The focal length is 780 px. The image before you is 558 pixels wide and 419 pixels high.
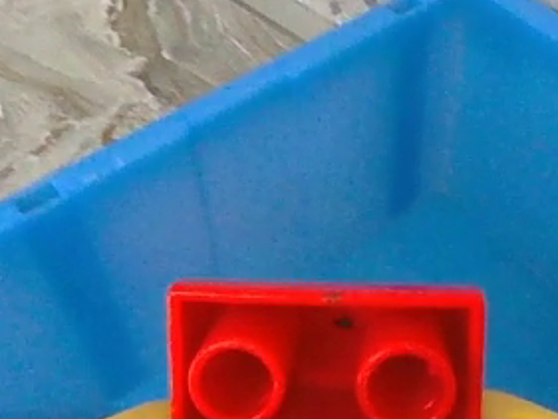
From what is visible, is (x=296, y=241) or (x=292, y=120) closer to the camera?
(x=292, y=120)

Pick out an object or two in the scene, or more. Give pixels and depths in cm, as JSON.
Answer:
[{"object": "held red brick", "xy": [326, 386], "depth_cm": 7.9}]

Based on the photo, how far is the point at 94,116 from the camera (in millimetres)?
396

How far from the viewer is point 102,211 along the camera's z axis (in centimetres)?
22.7

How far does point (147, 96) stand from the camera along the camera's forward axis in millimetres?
403

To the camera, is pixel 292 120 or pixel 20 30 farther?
pixel 20 30

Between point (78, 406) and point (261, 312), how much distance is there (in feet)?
0.72

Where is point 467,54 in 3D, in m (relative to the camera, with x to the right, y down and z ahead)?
(0.069, -0.057, 0.277)

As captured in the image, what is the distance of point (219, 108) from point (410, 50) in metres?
0.08

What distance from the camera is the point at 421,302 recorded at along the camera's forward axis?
7.4 cm

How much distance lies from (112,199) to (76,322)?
0.05 m

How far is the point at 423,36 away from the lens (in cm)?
26.8

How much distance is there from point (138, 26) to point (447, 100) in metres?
0.21

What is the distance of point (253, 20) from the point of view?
0.44 metres

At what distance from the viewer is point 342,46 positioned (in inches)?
9.76

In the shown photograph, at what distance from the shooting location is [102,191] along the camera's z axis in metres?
0.22

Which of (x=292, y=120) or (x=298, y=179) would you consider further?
(x=298, y=179)

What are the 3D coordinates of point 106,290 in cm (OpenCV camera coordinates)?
(-5.4, 2.5, 25.1)
